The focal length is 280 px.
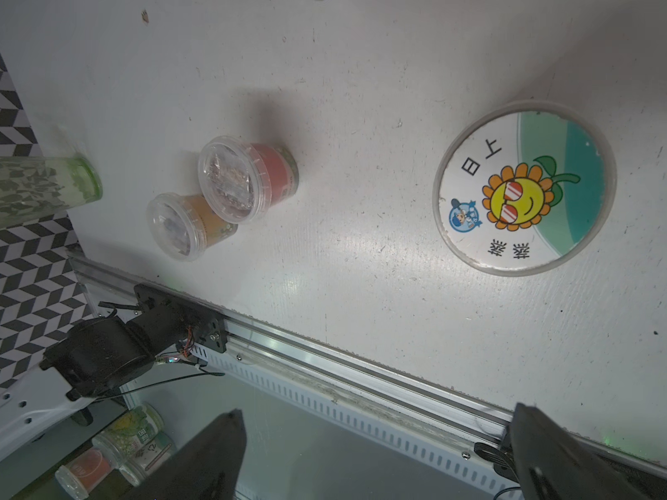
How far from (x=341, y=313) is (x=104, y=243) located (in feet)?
1.472

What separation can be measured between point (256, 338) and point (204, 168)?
0.243 meters

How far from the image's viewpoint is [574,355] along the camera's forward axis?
8.72 inches

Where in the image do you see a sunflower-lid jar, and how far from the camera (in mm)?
(522,189), 132 mm

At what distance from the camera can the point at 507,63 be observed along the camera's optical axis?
184mm

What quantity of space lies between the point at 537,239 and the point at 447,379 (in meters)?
0.205

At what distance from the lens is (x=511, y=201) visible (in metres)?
0.136

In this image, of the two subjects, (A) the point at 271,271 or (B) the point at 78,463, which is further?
(B) the point at 78,463

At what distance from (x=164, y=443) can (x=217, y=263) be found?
22.25 inches

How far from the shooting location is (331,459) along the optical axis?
434 mm

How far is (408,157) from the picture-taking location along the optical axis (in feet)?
0.767

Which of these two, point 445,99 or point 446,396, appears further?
point 446,396

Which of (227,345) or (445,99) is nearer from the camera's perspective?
(445,99)

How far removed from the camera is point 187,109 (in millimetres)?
328

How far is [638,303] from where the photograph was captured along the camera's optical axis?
18.9 centimetres

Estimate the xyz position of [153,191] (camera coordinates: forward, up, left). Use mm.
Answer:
(404, 73, 241)

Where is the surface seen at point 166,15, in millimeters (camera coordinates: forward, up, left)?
(298, 214, 161)

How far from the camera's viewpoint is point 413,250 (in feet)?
0.847
